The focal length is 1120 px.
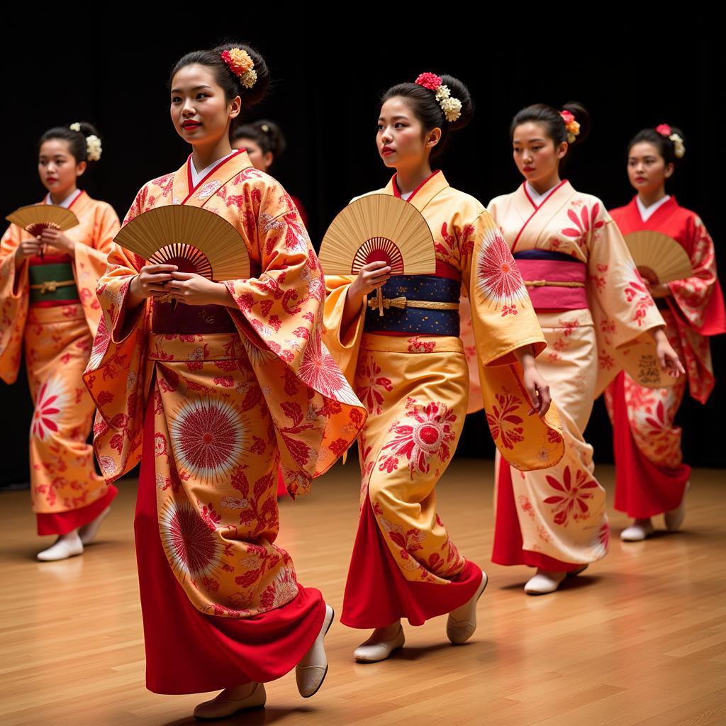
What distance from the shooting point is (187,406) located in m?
2.48

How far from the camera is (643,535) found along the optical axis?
4922 millimetres

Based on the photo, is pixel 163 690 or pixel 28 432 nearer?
pixel 163 690

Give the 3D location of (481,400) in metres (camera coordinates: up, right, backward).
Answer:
(-0.12, 0.40, -3.75)

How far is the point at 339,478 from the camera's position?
7.16 metres

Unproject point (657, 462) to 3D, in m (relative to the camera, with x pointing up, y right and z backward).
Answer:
(-0.45, 1.34, -5.07)

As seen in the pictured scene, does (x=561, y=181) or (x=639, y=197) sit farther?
(x=639, y=197)

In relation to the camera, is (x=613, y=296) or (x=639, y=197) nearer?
(x=613, y=296)

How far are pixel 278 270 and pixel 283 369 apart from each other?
22 centimetres

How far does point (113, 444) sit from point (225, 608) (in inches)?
18.5

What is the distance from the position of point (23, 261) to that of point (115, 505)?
1877 millimetres

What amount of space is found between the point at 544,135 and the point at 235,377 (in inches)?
81.2

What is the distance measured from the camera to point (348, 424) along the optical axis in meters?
2.74

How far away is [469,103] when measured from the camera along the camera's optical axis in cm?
346

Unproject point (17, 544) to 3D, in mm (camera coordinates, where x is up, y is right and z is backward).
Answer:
(-804, -1535, -4965)

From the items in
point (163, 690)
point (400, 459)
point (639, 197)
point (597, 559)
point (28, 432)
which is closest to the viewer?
point (163, 690)

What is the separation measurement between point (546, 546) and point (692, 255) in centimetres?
206

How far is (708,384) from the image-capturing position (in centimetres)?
528

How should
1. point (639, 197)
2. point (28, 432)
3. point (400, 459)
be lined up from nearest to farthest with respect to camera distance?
point (400, 459) < point (639, 197) < point (28, 432)

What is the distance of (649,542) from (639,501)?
19 centimetres

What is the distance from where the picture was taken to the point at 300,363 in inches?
98.3

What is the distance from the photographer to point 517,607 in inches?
145

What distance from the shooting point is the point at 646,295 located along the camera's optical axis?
4.10 metres
